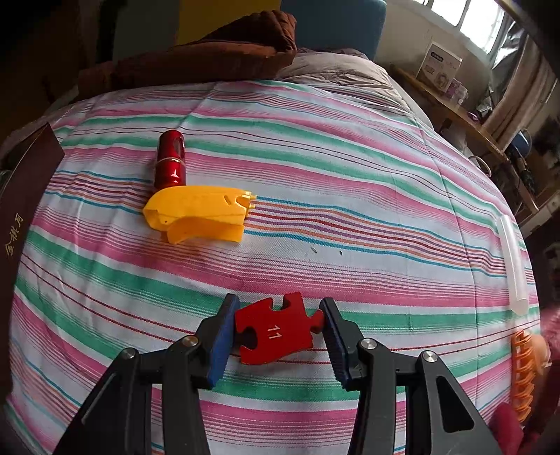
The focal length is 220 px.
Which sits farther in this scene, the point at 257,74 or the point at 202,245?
the point at 257,74

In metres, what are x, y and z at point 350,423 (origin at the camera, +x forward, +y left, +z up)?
(0.090, -0.042, -0.106)

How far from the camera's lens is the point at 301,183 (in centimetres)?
17.0

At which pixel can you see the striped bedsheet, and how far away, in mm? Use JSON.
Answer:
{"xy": [315, 158], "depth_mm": 187}

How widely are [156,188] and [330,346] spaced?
14.7 centimetres

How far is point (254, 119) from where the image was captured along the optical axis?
0.675 ft

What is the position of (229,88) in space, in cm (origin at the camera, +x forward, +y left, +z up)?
(23.9, 7.0, 22.2)

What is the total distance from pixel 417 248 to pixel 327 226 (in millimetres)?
86

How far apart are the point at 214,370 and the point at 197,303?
0.176ft

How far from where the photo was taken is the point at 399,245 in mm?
156

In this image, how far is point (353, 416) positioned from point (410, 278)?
0.356 feet

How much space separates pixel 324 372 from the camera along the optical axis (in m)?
0.106

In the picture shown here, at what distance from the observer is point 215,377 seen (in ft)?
0.223

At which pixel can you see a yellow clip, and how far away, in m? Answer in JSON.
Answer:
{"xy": [200, 214], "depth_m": 0.118}

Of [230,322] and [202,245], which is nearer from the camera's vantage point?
[230,322]

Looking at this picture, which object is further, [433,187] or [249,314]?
[433,187]

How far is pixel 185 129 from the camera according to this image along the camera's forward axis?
186 millimetres

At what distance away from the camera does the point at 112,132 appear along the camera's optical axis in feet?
0.576

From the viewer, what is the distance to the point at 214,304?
117 mm
